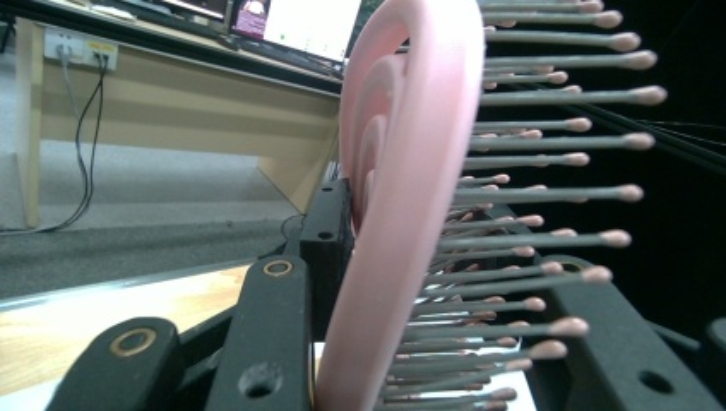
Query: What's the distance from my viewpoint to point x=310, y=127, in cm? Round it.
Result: The camera is 180 cm from point x=310, y=127.
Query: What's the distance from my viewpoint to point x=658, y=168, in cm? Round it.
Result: The camera is 101 cm from point x=658, y=168.
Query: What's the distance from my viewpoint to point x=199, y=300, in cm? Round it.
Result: The camera is 42 cm from point x=199, y=300.
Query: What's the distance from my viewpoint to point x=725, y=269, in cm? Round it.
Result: The camera is 95 cm from point x=725, y=269.
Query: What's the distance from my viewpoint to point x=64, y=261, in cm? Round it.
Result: The camera is 121 cm from point x=64, y=261.
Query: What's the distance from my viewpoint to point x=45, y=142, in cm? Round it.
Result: The camera is 133 cm from point x=45, y=142.
